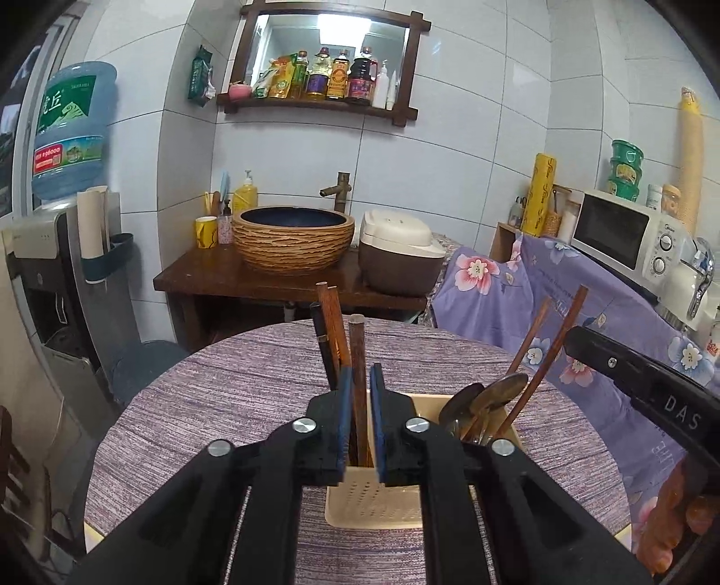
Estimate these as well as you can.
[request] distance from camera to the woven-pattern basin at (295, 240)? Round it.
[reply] approx. 67 cm
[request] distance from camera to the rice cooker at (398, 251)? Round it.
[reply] approx. 66 cm
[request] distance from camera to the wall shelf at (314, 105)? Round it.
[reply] approx. 81 cm
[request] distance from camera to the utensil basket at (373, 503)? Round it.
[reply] approx. 18 cm
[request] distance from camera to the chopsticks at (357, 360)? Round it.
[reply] approx. 13 cm
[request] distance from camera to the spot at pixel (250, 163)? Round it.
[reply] approx. 93 cm
